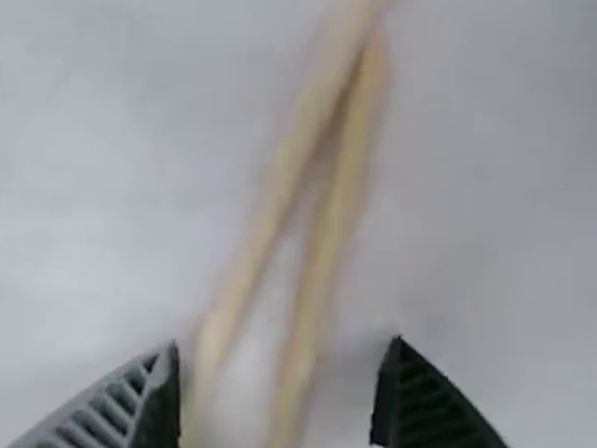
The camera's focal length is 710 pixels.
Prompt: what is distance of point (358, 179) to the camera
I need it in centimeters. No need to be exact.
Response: It's roughly 13 cm from the lens.

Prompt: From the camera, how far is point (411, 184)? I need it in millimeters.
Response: Looks like 127 mm.

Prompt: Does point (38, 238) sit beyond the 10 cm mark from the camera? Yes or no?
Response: yes

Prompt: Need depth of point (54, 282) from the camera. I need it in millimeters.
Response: That's 129 mm.

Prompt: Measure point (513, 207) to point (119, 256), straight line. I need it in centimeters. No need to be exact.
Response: I'd say 7 cm.

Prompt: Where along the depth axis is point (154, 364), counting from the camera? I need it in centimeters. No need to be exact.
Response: Roughly 12 cm from the viewpoint.

